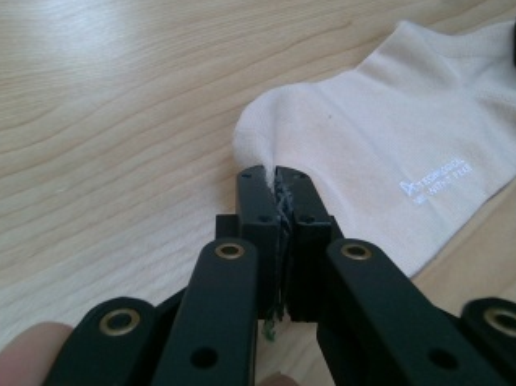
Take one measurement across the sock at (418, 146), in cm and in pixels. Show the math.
Physical size ≈ 8.3 cm
Opposite edges: (355, 69), (473, 213)
Size in the image = √((473 - 355)² + (213 - 69)²) = 186 px
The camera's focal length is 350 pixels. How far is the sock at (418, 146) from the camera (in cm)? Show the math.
Distance from the camera = focal length · physical size / size in the image = 350 · 8.3 / 186 = 15.6 cm
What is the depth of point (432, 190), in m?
0.130
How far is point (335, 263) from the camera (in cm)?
6.8
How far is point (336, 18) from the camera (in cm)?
19.1
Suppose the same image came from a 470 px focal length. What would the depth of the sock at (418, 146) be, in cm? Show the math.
Distance from the camera = focal length · physical size / size in the image = 470 · 8.3 / 186 = 21.0 cm
